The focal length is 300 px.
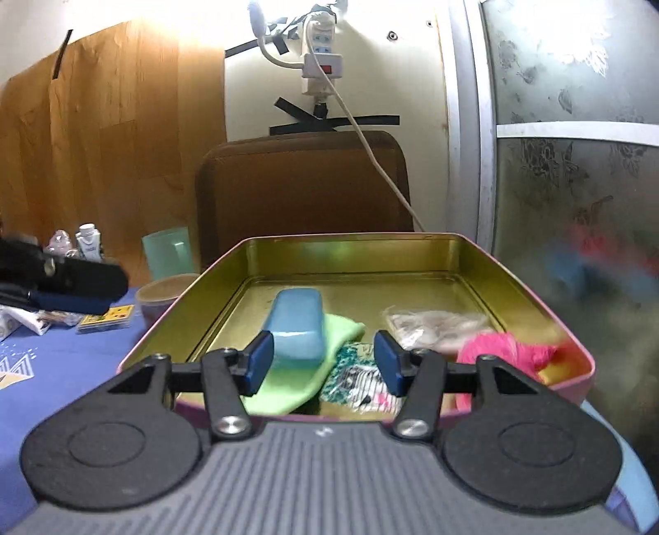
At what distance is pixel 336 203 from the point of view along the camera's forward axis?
0.495 m

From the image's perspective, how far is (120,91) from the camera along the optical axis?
40.1 centimetres

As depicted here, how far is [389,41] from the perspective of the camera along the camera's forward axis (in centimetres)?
44.8

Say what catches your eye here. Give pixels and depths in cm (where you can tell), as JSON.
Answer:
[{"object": "blue block", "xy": [297, 325]}, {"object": "frosted patterned door", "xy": [577, 165], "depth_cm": 27.7}, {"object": "green cloth", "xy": [288, 387]}, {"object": "blue tablecloth", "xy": [62, 362]}, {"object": "clear bag", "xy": [437, 325]}, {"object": "power strip", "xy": [323, 62], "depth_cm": 39.2}]

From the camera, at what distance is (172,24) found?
14.89 inches

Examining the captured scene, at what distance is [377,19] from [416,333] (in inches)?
21.33

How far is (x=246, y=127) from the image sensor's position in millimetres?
466

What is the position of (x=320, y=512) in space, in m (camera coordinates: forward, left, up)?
(0.035, 0.000, -0.038)

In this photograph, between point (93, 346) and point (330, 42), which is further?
point (330, 42)

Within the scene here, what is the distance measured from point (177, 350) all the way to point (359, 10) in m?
0.601

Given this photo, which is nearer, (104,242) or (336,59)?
(336,59)

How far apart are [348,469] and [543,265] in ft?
1.530

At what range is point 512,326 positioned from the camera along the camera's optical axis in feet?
0.814

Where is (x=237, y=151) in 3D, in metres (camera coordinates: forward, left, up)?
(0.458, 0.138, 0.179)

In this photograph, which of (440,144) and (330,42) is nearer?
(330,42)

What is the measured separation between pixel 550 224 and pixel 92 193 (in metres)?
0.775

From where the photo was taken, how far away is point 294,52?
434 millimetres

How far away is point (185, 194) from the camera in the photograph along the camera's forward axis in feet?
1.584
